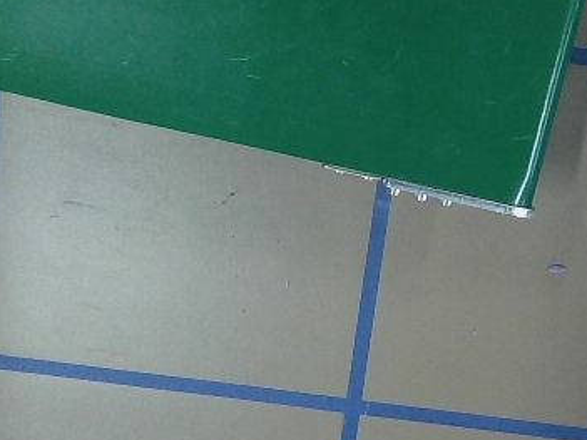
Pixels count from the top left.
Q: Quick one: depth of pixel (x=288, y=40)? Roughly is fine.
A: Roughly 40 centimetres.
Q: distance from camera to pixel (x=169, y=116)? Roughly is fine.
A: Roughly 41 centimetres.
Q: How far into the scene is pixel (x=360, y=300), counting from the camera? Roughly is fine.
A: Roughly 50 centimetres.
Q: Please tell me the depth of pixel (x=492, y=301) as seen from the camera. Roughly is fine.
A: Roughly 49 centimetres.
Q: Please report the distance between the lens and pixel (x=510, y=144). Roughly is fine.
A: Roughly 40 centimetres.
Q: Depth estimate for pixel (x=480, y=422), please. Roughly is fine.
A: Roughly 51 centimetres.
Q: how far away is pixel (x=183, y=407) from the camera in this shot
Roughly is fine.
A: Roughly 53 centimetres.
